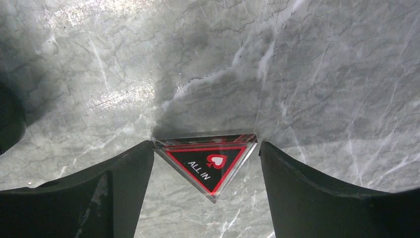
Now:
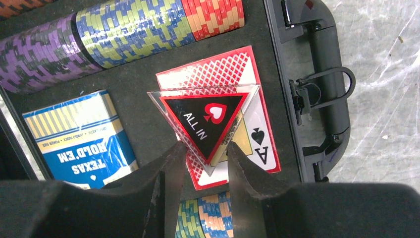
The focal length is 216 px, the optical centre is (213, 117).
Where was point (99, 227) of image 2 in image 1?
on the gripper
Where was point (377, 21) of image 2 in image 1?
out of view
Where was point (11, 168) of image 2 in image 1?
out of view
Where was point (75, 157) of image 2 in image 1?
out of view
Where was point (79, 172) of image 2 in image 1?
out of view
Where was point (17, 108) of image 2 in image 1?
out of view
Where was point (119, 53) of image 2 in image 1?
out of view
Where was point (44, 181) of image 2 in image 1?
on the gripper
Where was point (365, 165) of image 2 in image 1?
out of view
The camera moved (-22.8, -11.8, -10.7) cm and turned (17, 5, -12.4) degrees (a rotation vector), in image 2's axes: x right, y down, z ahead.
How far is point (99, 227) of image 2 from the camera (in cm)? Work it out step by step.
In image 1: it moves with the camera, so can't triangulate
Depth: about 4.4 cm
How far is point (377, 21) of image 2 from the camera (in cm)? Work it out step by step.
In image 1: out of view, so can't triangulate
Depth: about 18.2 cm
